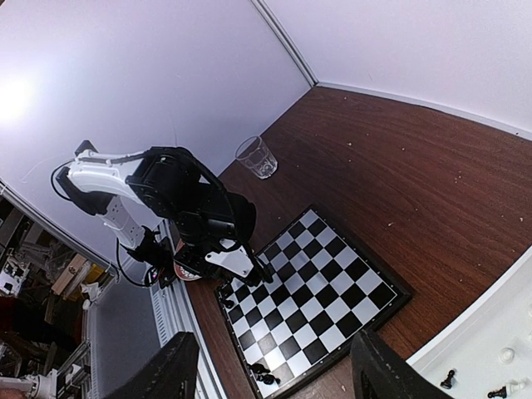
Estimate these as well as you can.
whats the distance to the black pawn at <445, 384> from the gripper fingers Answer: 31.1 cm.
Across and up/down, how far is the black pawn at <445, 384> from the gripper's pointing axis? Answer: Right 21.1 cm, down 21.8 cm.
